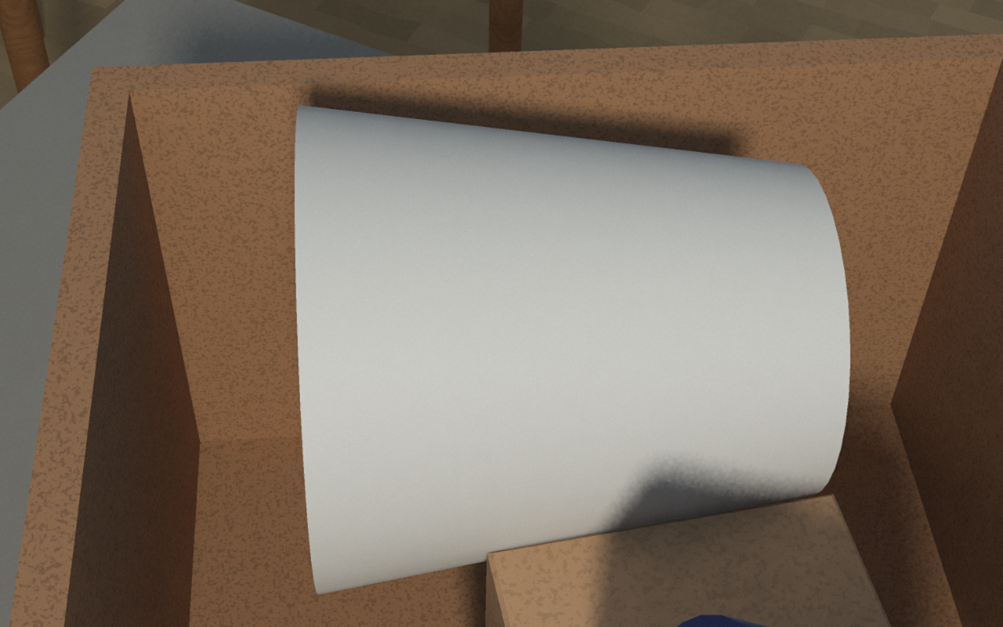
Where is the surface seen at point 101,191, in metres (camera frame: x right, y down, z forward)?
(-0.077, -0.023, 0.297)

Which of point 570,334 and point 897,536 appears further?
point 897,536

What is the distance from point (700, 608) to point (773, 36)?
4.654ft

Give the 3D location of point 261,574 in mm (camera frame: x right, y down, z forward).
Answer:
(-58, 63, 377)

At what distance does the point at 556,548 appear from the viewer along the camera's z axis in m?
0.271

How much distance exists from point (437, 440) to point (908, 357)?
191 millimetres

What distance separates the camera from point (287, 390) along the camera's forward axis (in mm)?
392

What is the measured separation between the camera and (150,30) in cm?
52.5

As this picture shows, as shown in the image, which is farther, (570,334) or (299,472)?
(299,472)

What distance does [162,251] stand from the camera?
0.352 metres

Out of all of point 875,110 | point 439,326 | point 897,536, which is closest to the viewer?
point 439,326

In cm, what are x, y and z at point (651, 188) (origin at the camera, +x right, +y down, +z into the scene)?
(2.6, -2.1, 26.4)

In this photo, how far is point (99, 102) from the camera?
315 mm

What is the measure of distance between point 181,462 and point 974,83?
20.0 centimetres

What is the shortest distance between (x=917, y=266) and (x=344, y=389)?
0.609ft

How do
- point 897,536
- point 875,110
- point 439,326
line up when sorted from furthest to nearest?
point 897,536 > point 875,110 > point 439,326

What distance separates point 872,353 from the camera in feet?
1.312

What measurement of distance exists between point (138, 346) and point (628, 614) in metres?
0.117

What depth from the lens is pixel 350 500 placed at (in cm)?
24.9

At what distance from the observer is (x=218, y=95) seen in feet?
1.050

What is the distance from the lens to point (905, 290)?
38.3 centimetres

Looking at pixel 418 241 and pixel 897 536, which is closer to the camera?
pixel 418 241

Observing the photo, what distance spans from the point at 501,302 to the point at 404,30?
4.592 ft
